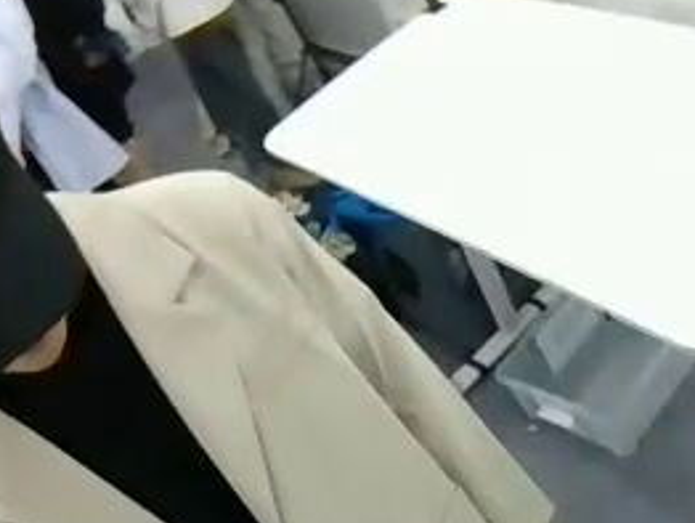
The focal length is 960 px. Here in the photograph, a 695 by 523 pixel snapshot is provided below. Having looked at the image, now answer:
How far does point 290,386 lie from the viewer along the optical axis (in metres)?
0.732

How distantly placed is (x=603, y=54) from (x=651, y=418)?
924mm

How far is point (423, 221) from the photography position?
137.5cm

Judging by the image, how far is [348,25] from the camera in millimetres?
3368

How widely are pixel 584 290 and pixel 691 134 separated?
0.980 feet

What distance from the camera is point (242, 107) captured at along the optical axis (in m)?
3.128

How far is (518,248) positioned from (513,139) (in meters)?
0.240

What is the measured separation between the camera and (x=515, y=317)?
87.24 inches

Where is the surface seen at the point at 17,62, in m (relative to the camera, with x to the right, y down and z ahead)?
(-0.705, -0.444, 1.976)

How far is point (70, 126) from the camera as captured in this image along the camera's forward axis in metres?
2.181

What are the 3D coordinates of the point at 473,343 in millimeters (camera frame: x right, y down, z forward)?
(321, 206, 2438)

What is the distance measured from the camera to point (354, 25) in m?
3.371

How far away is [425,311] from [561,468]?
0.576 meters

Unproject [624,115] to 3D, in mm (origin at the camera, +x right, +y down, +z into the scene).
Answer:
(393, -218, 1341)

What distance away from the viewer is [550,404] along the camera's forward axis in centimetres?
202.6

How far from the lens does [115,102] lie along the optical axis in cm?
238.5
